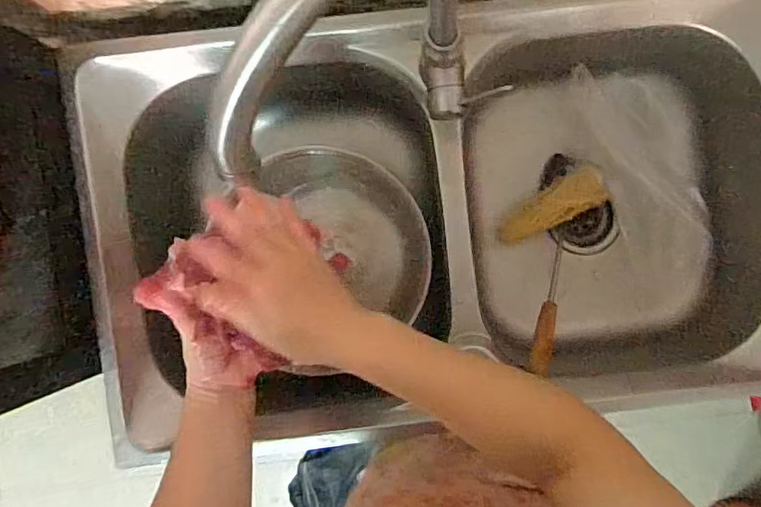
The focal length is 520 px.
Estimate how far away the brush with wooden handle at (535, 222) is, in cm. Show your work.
Opposite edges: (598, 171), (528, 370)
Physical span ≈ 27.1 cm
Apparent span = √((598 - 528)² + (370 - 171)²) = 211 px
Depth = focal length · physical span / apparent span = 520 · 27.1 / 211 = 66.8 cm
